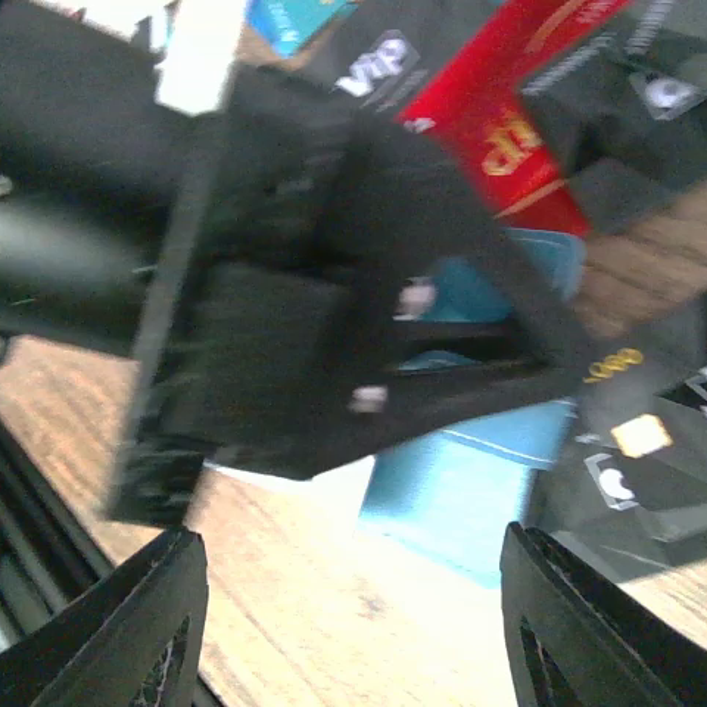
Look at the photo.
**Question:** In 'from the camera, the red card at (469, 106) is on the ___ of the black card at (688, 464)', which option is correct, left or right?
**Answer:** Left

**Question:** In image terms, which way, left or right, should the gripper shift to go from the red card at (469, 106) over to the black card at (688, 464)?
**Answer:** Right

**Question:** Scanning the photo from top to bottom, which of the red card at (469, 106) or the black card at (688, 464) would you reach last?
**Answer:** The black card

